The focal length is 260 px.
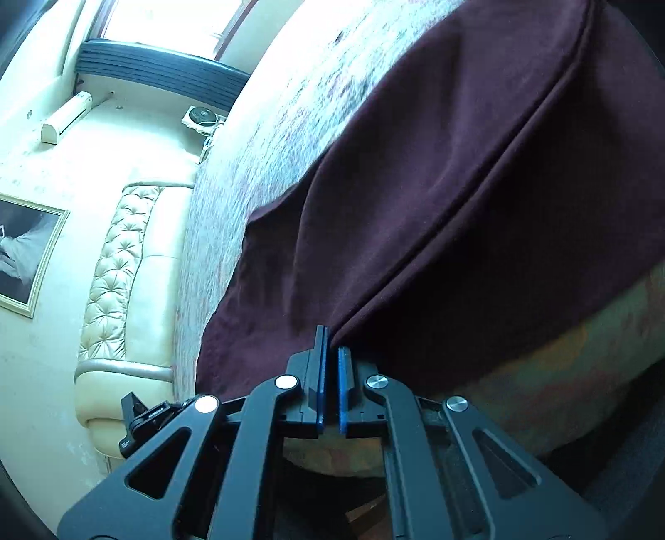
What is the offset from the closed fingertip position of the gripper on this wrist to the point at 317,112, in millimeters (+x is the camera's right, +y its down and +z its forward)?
(-25, -262, 182)

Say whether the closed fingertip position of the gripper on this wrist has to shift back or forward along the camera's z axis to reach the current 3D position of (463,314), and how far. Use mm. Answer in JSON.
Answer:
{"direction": "back", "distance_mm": 26}

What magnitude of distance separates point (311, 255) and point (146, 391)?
4.090ft

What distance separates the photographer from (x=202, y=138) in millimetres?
2360

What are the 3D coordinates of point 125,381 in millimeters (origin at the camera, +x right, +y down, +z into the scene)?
(-986, 516, 833)

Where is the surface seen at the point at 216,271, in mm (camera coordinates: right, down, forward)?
(-280, -2, 569)

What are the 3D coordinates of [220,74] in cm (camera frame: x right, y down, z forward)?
(-132.0, -229.3, 209.3)

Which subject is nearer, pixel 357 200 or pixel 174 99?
pixel 357 200

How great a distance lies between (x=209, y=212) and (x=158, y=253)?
2.405 feet

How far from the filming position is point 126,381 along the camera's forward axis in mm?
836

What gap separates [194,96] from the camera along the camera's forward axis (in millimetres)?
2236

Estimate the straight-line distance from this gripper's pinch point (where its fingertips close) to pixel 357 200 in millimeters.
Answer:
89

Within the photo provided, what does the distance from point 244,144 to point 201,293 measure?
0.454 meters

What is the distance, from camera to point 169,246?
51.79 inches

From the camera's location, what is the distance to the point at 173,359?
102.5 cm

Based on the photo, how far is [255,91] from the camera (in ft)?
2.588

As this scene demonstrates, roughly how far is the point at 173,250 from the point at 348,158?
151.0 centimetres

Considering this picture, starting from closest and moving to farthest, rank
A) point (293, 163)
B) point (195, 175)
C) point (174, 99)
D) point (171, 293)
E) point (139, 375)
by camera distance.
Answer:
point (293, 163), point (139, 375), point (171, 293), point (195, 175), point (174, 99)

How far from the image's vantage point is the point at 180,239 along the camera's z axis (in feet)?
4.495

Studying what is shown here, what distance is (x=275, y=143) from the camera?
0.417 meters

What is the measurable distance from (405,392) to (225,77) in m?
3.358

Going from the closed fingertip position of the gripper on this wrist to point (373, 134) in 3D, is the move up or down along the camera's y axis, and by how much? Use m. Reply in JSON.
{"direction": "up", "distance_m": 0.127}

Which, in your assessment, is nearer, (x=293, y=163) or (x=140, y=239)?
(x=293, y=163)

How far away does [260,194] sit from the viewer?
16.31 inches

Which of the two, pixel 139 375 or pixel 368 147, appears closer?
pixel 368 147

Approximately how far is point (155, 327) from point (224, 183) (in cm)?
86.2

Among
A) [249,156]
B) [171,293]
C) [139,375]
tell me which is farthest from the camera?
[171,293]
